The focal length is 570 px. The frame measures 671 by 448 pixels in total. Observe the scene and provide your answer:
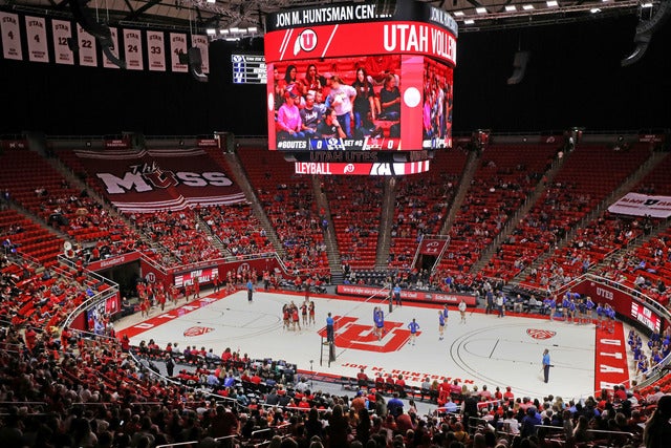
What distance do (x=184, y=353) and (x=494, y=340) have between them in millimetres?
12866

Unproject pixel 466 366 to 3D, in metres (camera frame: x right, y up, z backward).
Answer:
(4.90, -5.36, -21.23)

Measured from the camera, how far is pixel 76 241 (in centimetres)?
2975

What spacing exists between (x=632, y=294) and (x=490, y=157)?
1905cm

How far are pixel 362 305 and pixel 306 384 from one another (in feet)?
39.7

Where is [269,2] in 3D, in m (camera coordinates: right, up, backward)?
(-3.36, 11.33, -28.94)

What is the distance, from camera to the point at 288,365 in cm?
2000

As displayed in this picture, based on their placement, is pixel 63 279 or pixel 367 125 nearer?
pixel 367 125

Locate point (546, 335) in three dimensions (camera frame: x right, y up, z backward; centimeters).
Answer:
(922, -485, -2467)

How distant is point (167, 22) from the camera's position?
4069 cm

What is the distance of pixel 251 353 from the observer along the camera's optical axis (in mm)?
22984

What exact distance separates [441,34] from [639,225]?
16696mm

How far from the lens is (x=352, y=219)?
3972 cm

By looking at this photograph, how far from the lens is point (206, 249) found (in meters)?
35.4

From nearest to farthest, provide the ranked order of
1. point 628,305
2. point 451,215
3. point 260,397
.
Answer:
point 260,397
point 628,305
point 451,215

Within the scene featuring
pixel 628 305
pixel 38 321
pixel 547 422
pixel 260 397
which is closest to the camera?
pixel 547 422

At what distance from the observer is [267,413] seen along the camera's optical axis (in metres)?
13.5

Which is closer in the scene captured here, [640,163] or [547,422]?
[547,422]

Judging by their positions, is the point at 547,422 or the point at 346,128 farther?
the point at 346,128

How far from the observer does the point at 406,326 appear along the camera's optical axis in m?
26.6

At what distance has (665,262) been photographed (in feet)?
85.0

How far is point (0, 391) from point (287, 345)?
1504cm

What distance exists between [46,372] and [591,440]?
423 inches
